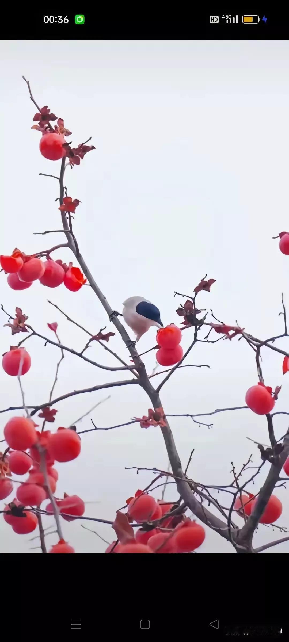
(1) Check: the bird nearer than 94 centimeters to camera?
Solution: No
(2) Tell me the distance from the camera to the persimmon cluster @ (160, 535). Tell me briefly.
Solution: It's 120 centimeters away.
(3) Estimate depth: the tree branch @ (78, 354). Tell me briefly.
Solution: Its depth is about 124 centimeters.
(4) In this photo, does the thin twig @ (49, 492) lie less than 200 centimeters from the point the shot was taken from?
Solution: Yes
